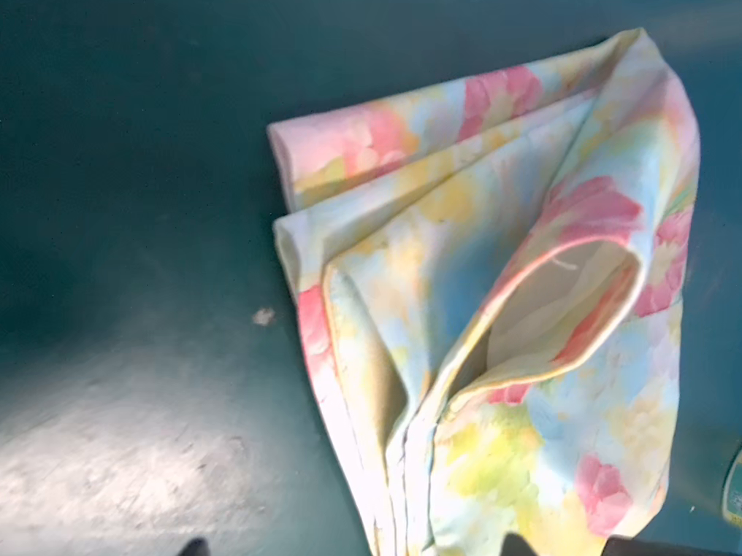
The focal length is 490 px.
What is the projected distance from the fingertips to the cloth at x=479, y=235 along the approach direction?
0.097 meters.

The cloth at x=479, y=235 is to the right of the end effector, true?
Yes.

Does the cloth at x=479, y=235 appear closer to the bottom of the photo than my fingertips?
No.

